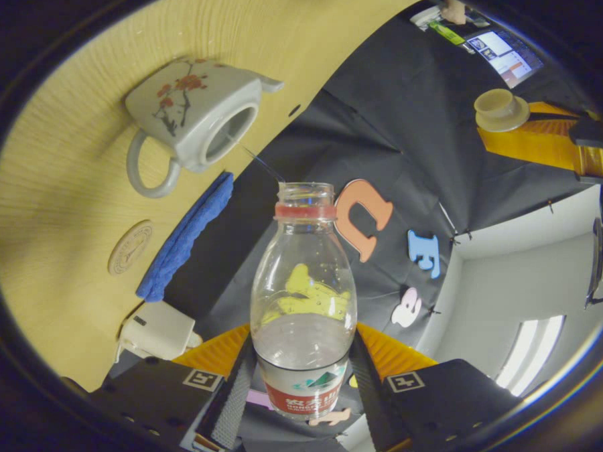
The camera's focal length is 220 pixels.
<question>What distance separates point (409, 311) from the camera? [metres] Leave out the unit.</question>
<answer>1.004</answer>
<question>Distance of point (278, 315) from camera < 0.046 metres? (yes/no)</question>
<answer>no</answer>
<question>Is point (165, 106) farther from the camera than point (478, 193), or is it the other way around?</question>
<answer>point (478, 193)</answer>
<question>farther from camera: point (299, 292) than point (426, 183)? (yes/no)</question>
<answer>no</answer>
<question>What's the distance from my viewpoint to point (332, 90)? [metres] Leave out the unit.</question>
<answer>0.887</answer>
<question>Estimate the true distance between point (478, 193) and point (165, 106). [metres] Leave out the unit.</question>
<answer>1.600</answer>
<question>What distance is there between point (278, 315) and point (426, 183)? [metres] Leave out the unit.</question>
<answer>1.356</answer>
